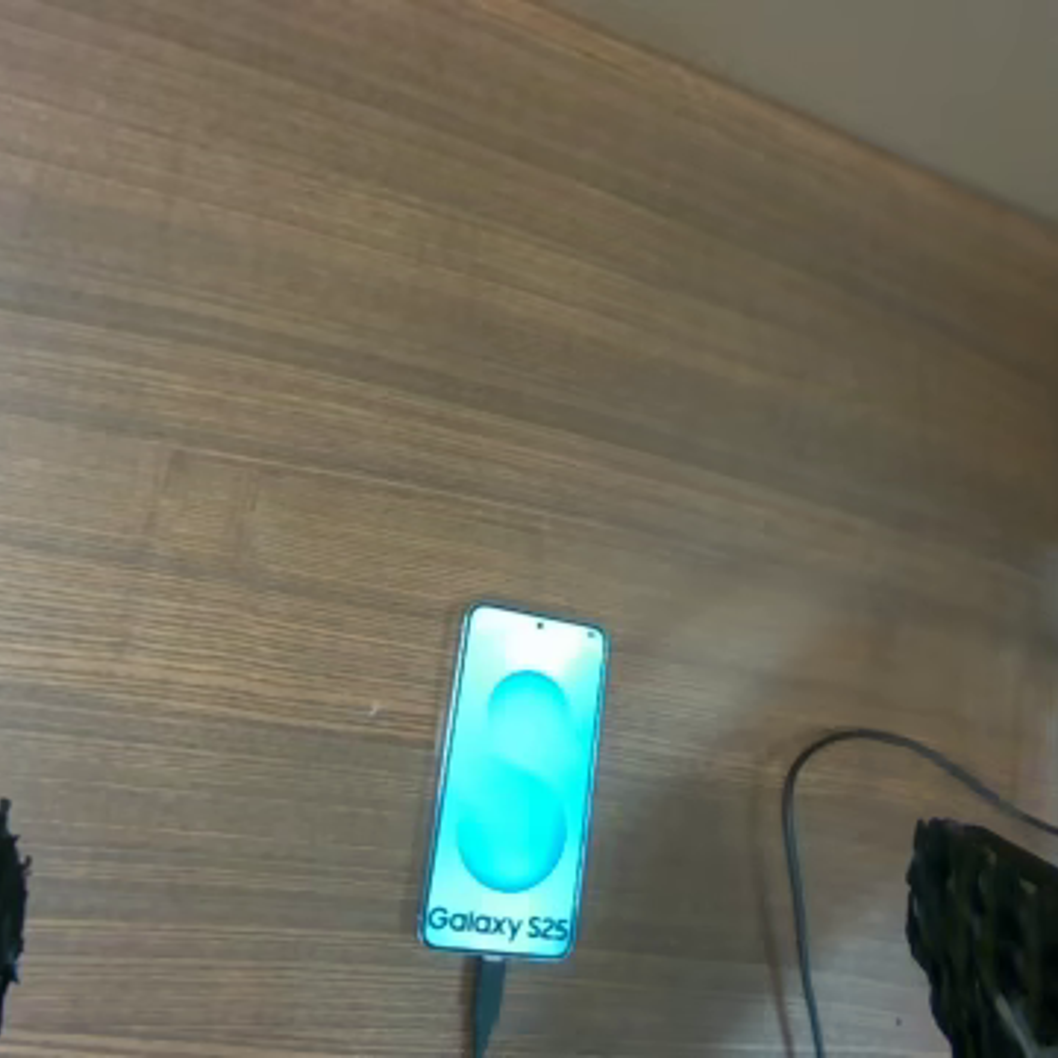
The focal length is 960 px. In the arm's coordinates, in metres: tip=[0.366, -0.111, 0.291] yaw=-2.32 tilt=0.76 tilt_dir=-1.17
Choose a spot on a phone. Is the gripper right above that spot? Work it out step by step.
Phone: pixel (504, 871)
Spot straight below the gripper: (196, 772)
Gap right in the image ≈ 0.129 m
Gap up in the image ≈ -0.040 m
Image right, in the arm's axes = (cos(yaw), sin(yaw)) = (cos(-2.32), sin(-2.32)) = (-0.681, -0.732)
Image up, in the arm's axes = (-sin(yaw), cos(yaw)) = (0.732, -0.681)
Move = gap right × image right + gap up × image up = 0.129 × (-0.681, -0.732) + (-0.040) × (0.732, -0.681) = (-0.117, -0.067) m
New position = tip + move = (0.366, -0.111) + (-0.117, -0.067) = (0.249, -0.178) m
Length of the move = √((-0.117)² + (-0.067)²) = 0.135 m
Lined up (within 0.02 m)? 0.135 ≥ 0.02, so no
